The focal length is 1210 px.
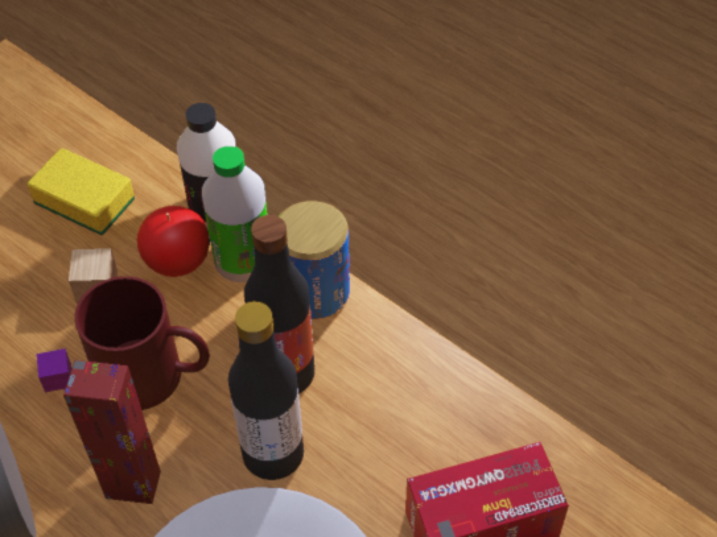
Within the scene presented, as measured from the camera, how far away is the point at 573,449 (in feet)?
3.818

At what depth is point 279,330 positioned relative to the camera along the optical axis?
110.8 centimetres

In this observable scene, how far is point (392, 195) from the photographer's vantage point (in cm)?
236.0

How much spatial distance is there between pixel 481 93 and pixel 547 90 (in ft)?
0.455

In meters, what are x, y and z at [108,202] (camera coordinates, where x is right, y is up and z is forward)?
(-0.269, 0.071, 1.314)

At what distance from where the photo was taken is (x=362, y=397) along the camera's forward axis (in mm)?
1202

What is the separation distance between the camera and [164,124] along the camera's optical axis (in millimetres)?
2480

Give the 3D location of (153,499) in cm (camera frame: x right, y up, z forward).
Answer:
(-19.3, -21.8, 113.6)

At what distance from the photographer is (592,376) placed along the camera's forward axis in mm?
2106

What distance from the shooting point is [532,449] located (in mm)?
1087

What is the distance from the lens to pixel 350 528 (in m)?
1.094

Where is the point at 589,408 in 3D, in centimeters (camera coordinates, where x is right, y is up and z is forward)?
(39.8, -24.1, 206.8)

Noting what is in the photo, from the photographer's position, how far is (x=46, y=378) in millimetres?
1190
